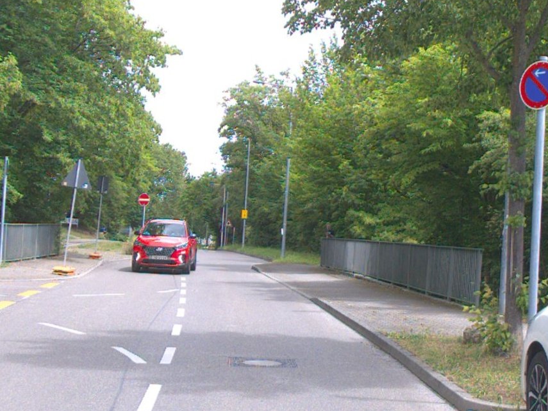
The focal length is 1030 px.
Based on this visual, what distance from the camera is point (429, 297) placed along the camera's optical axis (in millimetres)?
22904

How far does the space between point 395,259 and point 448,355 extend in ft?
53.2

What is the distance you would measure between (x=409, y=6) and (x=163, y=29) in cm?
2346

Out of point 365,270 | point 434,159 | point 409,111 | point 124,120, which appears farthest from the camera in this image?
point 124,120

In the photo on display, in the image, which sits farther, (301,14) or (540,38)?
(301,14)

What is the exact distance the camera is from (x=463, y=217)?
28171mm

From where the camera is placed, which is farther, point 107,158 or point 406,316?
point 107,158

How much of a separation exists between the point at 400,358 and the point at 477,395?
3412 mm

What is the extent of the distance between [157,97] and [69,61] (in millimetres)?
3903

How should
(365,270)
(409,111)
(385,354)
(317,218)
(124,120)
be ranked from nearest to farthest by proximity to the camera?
1. (385,354)
2. (409,111)
3. (365,270)
4. (124,120)
5. (317,218)

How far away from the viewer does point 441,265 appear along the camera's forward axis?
22.9 m

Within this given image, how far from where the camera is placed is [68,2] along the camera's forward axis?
35.8 m

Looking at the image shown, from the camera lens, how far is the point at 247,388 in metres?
9.99

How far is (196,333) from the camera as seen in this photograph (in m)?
14.7

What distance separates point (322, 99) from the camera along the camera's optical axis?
133ft

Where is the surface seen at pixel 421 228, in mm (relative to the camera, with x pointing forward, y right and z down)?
(28863, 4130, 610)

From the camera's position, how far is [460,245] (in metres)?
25.0

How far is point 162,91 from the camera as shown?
3638 centimetres

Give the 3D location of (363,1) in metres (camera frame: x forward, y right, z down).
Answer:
(13.44, 1.16, -2.51)

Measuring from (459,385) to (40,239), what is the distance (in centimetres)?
2598

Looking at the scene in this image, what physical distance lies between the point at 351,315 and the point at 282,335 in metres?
2.50

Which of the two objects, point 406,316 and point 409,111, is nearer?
point 406,316

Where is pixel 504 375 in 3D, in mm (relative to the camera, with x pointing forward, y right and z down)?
(10096, 2263, 1590)
